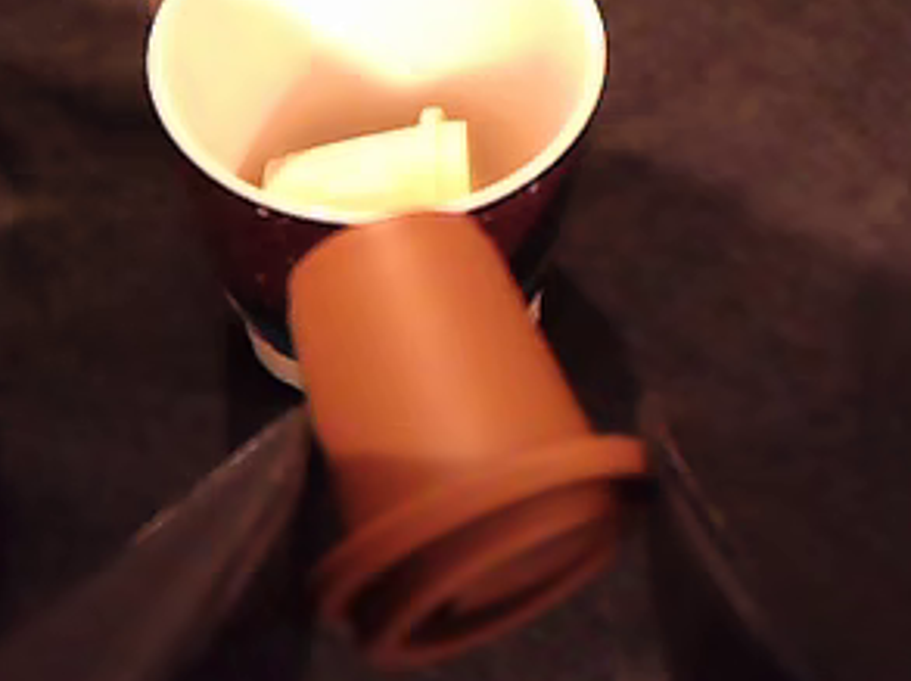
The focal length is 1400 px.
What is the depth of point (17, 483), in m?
0.28
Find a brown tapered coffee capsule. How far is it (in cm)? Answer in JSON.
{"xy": [449, 421], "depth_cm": 11.8}
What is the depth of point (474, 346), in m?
0.12
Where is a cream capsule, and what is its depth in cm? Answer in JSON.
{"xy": [377, 163], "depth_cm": 27.1}
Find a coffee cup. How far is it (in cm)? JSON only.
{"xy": [231, 45], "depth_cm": 26.9}
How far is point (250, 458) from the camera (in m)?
0.12
